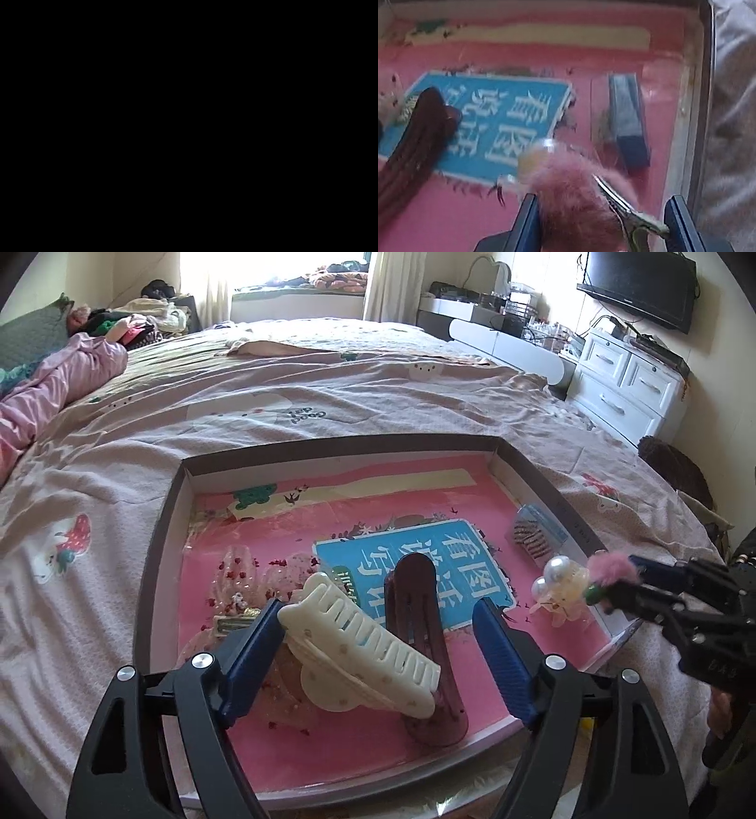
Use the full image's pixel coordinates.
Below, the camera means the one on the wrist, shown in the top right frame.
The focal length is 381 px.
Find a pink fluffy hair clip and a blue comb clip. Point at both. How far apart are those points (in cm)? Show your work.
Pink fluffy hair clip: pixel (574, 201), depth ≈ 11.2 cm
Blue comb clip: pixel (629, 121), depth ≈ 17.6 cm
Offset across the image ≈ 3.1 cm
Depth offset = 17.6 - 11.2 = 6.4 cm
Total distance = √(offset across the image² + depth offset²) = √(3.1² + 6.4²) = 7.1 cm
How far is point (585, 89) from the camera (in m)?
0.238
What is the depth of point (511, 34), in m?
0.290
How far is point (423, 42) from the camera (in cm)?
30.1
